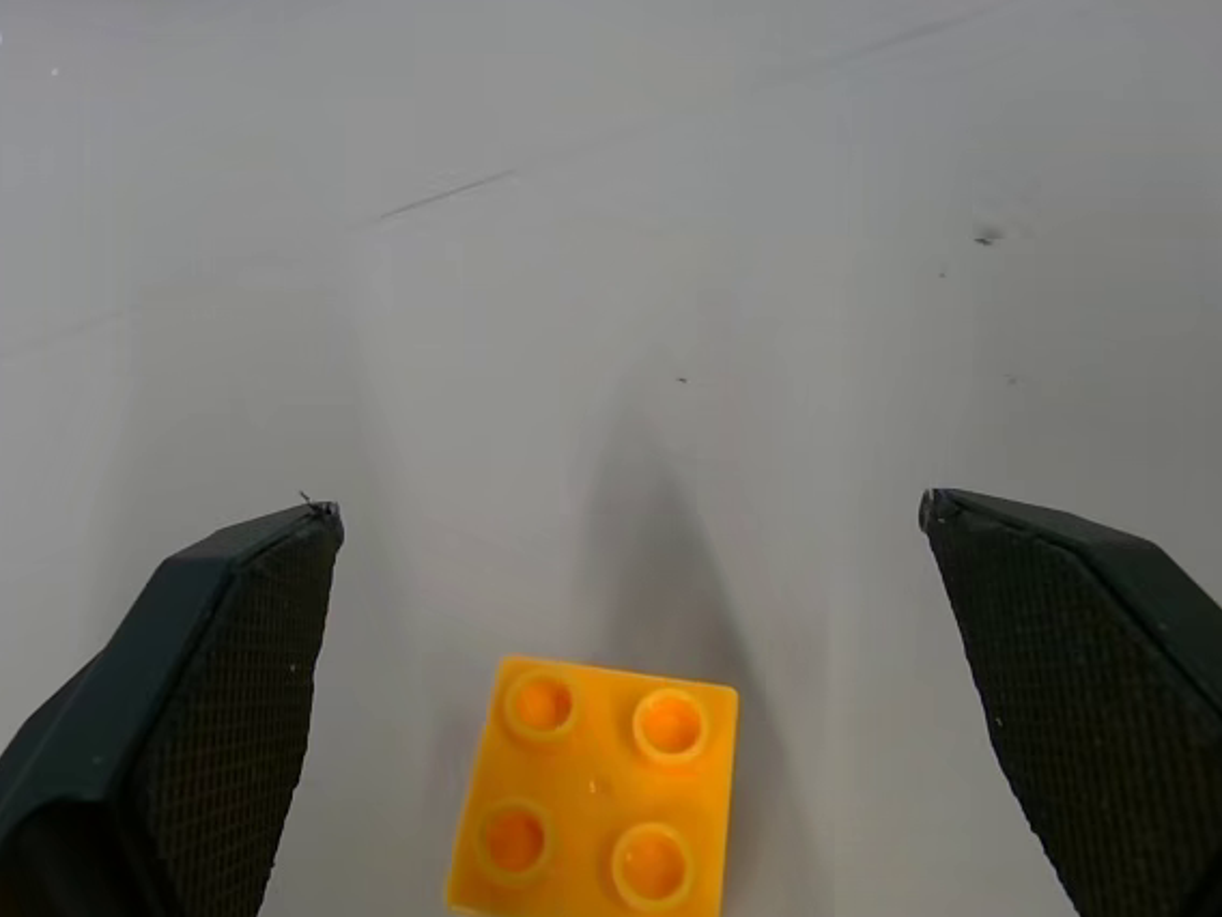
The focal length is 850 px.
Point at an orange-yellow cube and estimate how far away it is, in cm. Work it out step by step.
Pixel: (599, 834)
Endpoints: (467, 788), (726, 834)
Size in pixels = √((726 - 467)² + (834 - 788)²) = 263 px
True size ≈ 3.4 cm
Depth = focal length × true size / size in pixels = 850 × 3.4 / 263 = 11.0 cm
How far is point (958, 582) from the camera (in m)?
0.09
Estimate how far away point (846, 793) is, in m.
0.13
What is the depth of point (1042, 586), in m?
0.08
